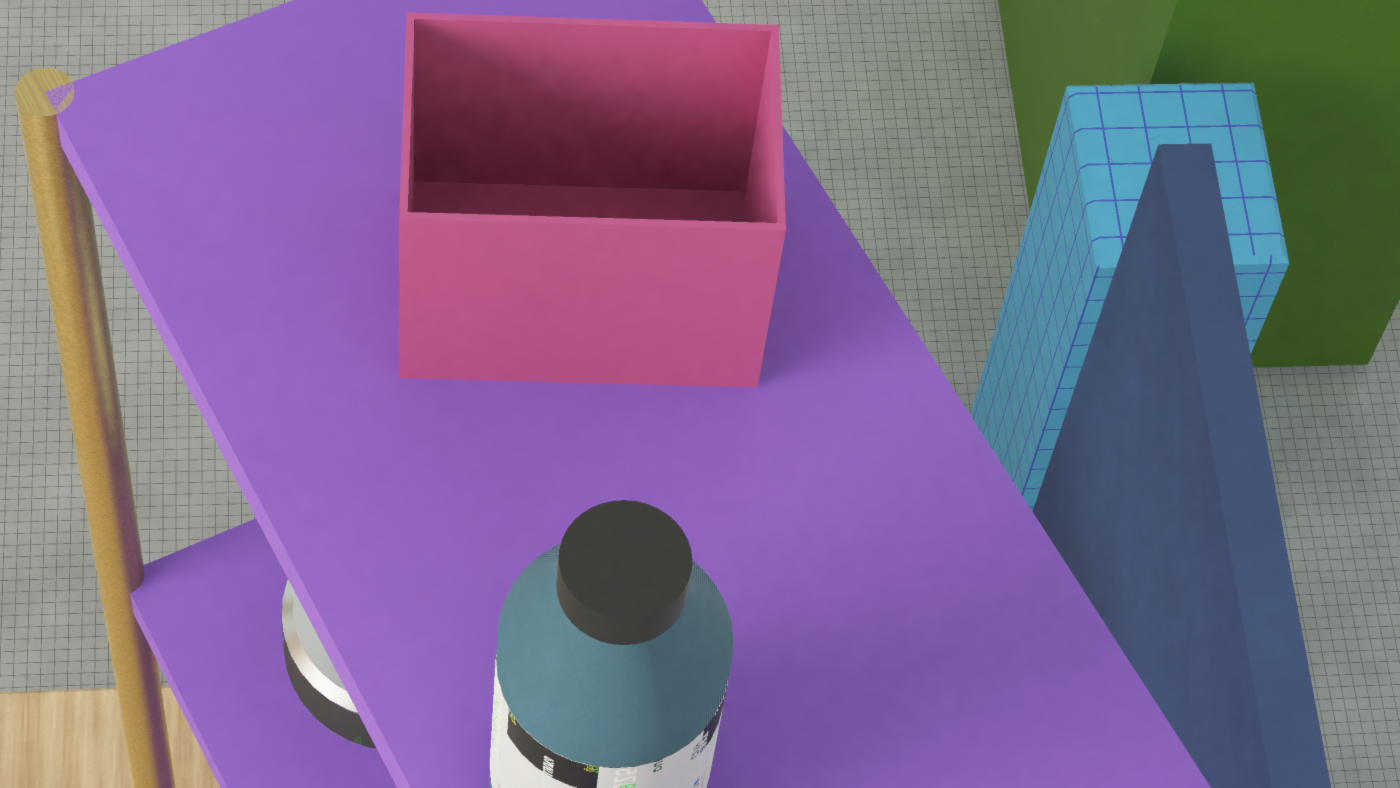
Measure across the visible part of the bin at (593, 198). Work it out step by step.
Actual size: about 10.1 cm
Edge pixels: (587, 382), (599, 19)
Size in pixels = sqrt((599 - 587)^2 + (382 - 19)^2) = 363 px
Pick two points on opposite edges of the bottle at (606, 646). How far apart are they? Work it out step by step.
Actual size: about 5.5 cm
Edge pixels: (497, 640), (732, 653)
Size in pixels = sqrt((732 - 497)^2 + (653 - 640)^2) = 235 px
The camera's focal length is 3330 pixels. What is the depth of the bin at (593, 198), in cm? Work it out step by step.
Distance = focal length * actual size / size in pixels = 3330 * 10.1 / 363 = 92.7 cm
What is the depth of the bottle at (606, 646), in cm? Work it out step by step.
Distance = focal length * actual size / size in pixels = 3330 * 5.5 / 235 = 77.9 cm
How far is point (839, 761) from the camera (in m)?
0.863
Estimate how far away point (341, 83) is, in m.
0.959
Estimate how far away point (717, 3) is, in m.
2.651
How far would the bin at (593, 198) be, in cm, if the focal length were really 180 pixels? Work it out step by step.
Distance = focal length * actual size / size in pixels = 180 * 10.1 / 363 = 5.0 cm
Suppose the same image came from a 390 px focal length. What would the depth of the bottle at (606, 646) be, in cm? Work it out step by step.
Distance = focal length * actual size / size in pixels = 390 * 5.5 / 235 = 9.1 cm
